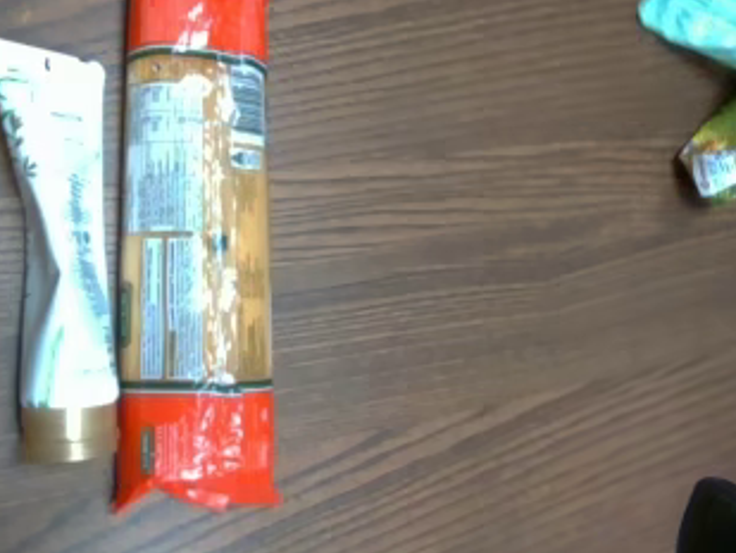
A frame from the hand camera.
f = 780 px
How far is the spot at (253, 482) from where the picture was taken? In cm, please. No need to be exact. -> Approximately 41cm.
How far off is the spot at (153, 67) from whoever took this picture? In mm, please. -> Approximately 403mm.
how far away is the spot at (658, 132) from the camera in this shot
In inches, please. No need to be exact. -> Approximately 23in.
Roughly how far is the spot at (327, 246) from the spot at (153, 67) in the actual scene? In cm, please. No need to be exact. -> Approximately 15cm.
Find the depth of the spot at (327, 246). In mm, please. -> Approximately 473mm.
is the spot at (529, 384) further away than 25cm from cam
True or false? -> True.
